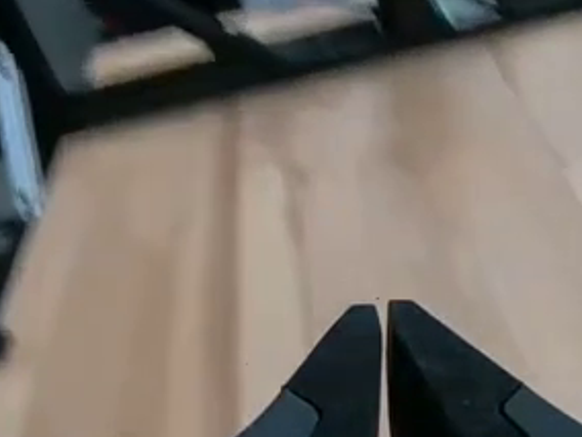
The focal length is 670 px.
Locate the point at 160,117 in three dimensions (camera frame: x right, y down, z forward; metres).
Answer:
(-0.128, -0.099, 0.658)

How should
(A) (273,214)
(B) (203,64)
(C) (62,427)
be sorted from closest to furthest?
(C) (62,427), (A) (273,214), (B) (203,64)

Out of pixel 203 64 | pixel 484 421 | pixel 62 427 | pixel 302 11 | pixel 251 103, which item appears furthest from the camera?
pixel 302 11

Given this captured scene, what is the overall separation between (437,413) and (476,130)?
0.48 metres

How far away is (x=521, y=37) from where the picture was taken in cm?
60.7

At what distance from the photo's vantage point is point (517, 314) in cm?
38.2

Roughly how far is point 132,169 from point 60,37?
261.6 cm

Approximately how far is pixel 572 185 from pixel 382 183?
0.445 feet

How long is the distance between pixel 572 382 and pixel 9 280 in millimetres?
412

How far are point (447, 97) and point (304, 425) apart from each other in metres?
0.53

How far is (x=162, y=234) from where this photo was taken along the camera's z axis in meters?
0.52

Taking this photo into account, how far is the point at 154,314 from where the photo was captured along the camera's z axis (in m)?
0.46

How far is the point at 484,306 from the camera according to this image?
1.288 ft

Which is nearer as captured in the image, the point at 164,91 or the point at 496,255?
the point at 496,255

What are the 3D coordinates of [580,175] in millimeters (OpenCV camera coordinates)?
(202, -30, 453)

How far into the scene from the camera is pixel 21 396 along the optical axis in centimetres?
43.1

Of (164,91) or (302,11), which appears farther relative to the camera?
(302,11)

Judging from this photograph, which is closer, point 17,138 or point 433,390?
point 433,390

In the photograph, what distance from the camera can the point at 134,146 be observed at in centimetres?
63.0

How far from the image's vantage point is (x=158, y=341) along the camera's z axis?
1.436ft

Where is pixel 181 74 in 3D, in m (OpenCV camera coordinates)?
(-0.111, -0.146, 0.677)

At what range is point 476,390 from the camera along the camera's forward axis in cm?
7.2

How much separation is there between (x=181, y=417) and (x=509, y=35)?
455 millimetres
